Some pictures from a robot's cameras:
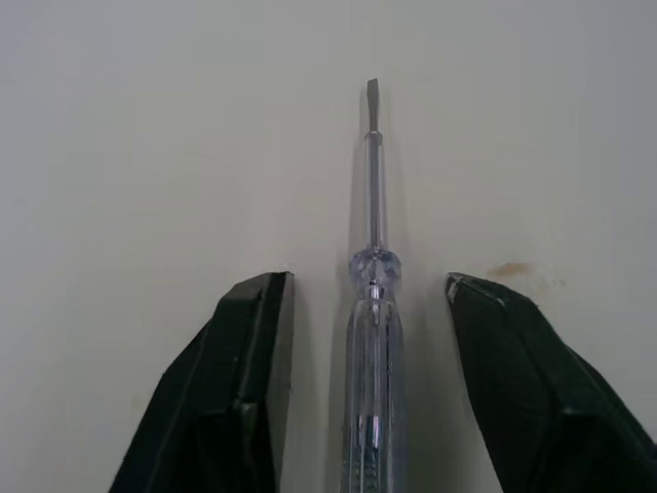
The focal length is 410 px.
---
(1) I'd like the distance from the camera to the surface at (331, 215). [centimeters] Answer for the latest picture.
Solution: 11.2
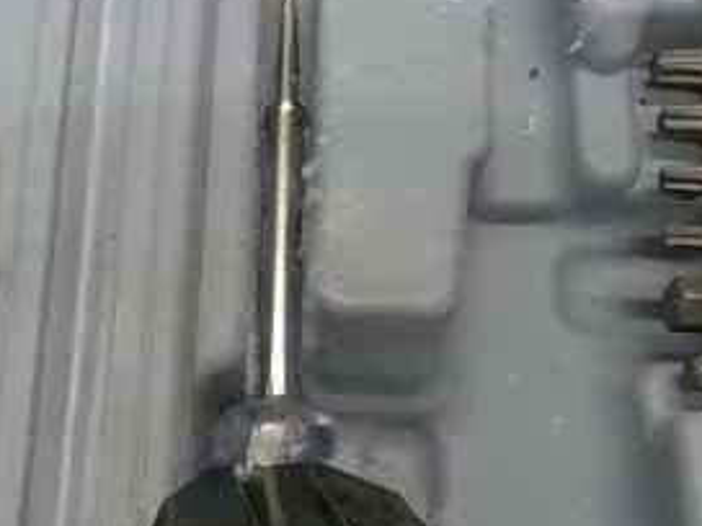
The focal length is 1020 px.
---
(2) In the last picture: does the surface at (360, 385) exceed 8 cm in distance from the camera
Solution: Yes
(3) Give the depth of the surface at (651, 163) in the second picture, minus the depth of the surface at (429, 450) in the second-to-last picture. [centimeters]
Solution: 4.1
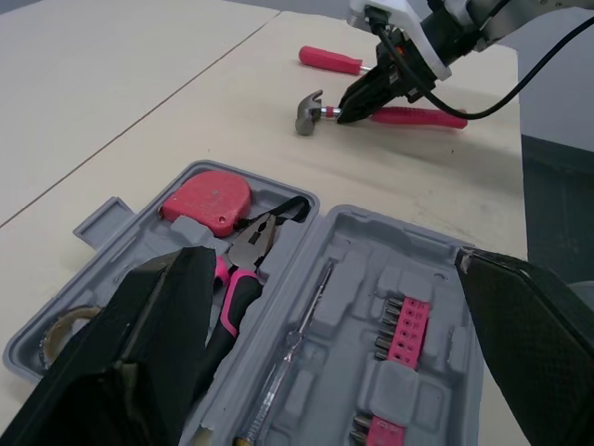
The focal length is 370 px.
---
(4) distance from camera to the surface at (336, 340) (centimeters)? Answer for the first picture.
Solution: 9.6
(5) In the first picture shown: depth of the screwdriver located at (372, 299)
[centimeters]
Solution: 10.0
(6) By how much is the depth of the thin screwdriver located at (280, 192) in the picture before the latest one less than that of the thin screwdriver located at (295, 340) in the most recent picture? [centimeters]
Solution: 9.6
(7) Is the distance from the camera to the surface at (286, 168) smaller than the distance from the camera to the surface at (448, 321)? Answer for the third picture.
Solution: No
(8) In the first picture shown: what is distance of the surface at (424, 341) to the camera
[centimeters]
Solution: 9.9
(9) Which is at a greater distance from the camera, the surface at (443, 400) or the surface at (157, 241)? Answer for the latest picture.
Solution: surface at (157, 241)
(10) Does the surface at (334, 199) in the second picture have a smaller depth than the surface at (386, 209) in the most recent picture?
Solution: Yes
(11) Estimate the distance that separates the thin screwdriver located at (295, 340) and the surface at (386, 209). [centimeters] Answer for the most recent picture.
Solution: 14.4
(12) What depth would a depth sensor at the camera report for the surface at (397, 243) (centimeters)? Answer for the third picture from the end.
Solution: 10.8
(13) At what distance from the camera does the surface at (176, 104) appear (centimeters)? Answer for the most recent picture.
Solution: 40.9
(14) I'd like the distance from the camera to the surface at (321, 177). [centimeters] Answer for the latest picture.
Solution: 33.0
